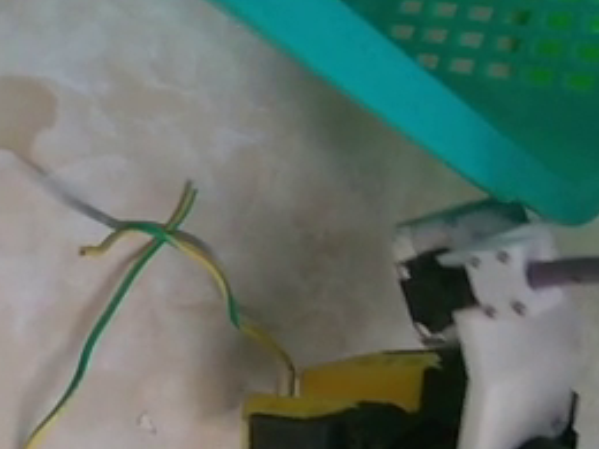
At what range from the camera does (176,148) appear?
0.316 metres

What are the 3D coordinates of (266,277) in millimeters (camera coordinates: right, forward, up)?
(-14, 364, -21)

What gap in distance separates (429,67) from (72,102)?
0.472 feet

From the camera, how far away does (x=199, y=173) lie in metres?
0.327

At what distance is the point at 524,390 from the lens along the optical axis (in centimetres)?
28.0

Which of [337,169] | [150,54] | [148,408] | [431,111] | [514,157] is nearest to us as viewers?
[431,111]

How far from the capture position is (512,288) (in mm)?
267

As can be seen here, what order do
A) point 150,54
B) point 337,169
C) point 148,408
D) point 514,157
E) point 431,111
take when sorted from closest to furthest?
1. point 431,111
2. point 514,157
3. point 150,54
4. point 148,408
5. point 337,169

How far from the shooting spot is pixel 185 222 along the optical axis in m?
0.326

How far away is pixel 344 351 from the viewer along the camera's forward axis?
16.17 inches

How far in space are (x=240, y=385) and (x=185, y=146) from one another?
0.103 m

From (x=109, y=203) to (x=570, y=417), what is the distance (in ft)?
0.534

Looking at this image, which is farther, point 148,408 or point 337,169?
point 337,169

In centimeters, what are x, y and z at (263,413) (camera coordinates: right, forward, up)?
(-1.3, 31.8, -6.5)

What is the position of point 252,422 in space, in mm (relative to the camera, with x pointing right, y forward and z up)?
(-17, 319, -69)

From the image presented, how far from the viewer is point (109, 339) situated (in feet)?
1.012

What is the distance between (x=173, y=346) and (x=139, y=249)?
0.043 meters

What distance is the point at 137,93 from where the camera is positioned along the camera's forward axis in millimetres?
299

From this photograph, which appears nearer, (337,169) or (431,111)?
(431,111)

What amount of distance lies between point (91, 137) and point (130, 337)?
0.244 feet

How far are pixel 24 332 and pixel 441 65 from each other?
0.605ft

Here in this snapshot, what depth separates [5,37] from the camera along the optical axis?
258mm
